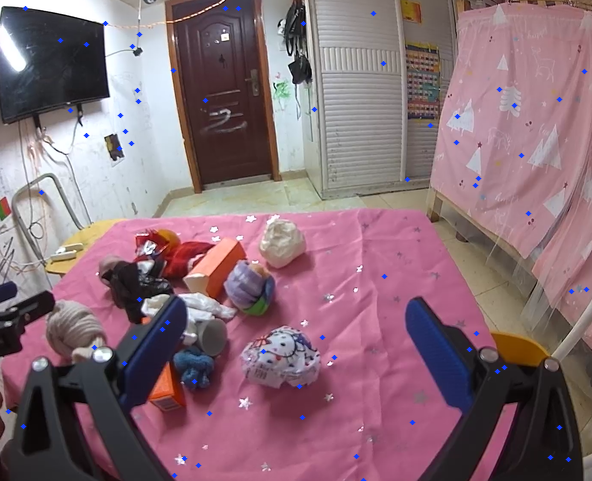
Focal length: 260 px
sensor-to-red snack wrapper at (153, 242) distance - 32.4 centimeters
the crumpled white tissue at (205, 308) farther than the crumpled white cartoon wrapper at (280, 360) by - 6.1 centimeters
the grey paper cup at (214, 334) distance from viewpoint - 21.1 centimeters
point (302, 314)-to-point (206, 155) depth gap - 216.8 centimeters
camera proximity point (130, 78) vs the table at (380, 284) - the table at (380, 284)
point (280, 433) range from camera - 15.0 centimeters
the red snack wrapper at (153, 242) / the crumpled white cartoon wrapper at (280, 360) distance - 25.3 centimeters
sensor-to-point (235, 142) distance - 240.1 centimeters
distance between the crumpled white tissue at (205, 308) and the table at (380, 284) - 18.1 centimeters
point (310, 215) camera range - 40.8 centimeters
